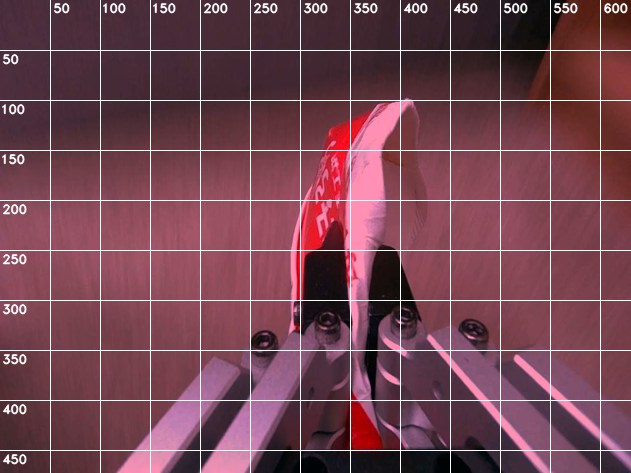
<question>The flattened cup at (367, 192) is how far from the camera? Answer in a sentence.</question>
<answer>Along the camera's viewing axis, the flattened cup at (367, 192) is 0.121 meters out.</answer>
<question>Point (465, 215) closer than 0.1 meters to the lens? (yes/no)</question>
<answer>no</answer>
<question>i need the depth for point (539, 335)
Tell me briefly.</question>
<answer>The scene depth at point (539, 335) is 0.261 meters.</answer>
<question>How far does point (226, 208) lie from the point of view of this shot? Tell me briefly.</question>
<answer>The distance between the lens and point (226, 208) is 0.323 meters.</answer>
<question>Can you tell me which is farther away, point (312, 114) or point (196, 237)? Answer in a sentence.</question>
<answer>Checking point (312, 114) against point (196, 237), the farther from the camera turns out to be point (312, 114).</answer>
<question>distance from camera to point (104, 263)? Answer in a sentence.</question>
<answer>The distance between the camera and point (104, 263) comes out to 0.294 meters.</answer>
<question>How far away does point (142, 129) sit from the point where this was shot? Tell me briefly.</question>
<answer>The z-distance from the camera to point (142, 129) is 0.377 meters.</answer>
